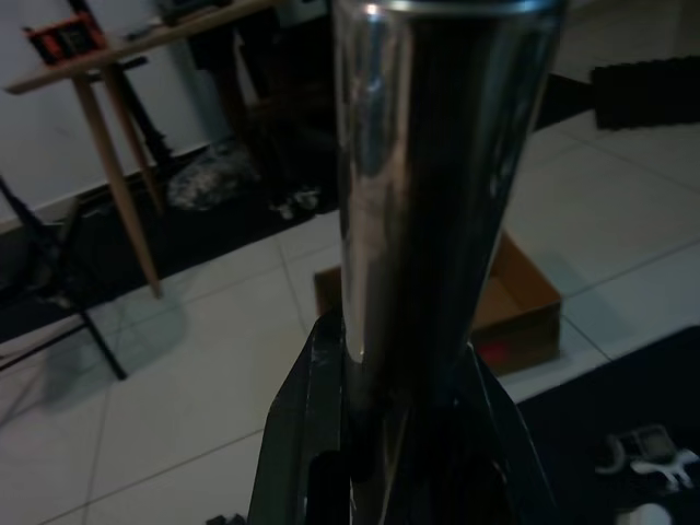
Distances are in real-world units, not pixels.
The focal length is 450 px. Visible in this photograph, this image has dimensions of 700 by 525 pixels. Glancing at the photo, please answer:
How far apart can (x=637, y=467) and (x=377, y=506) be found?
0.839 metres

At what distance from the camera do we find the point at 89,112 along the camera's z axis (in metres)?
1.172

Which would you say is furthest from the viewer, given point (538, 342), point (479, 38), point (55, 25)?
point (55, 25)

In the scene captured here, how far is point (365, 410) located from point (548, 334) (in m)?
0.874

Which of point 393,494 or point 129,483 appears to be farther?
point 129,483

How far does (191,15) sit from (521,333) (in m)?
1.111

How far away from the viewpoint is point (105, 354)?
1.164 meters

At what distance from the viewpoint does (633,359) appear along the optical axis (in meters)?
0.860

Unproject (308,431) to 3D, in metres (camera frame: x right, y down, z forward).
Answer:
(-0.007, 0.024, 0.062)

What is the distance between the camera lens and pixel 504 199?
0.169 feet

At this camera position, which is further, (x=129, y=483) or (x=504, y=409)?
(x=129, y=483)

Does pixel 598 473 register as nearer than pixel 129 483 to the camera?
Yes

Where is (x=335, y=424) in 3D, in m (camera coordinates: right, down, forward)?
(-0.003, 0.023, 0.063)

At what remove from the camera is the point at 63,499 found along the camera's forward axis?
954 millimetres

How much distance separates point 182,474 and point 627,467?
84.7 centimetres

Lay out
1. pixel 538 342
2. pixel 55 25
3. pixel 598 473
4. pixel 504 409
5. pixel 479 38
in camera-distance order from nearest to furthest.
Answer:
pixel 479 38 → pixel 504 409 → pixel 598 473 → pixel 538 342 → pixel 55 25

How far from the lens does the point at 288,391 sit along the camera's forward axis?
2.74 inches

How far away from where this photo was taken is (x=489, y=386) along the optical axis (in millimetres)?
70

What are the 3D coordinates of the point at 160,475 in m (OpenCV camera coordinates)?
(-0.418, 0.452, 0.937)

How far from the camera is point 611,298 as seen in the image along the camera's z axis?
0.981m

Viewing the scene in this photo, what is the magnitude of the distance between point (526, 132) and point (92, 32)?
1356 mm

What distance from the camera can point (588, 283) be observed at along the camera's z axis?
1.031 metres
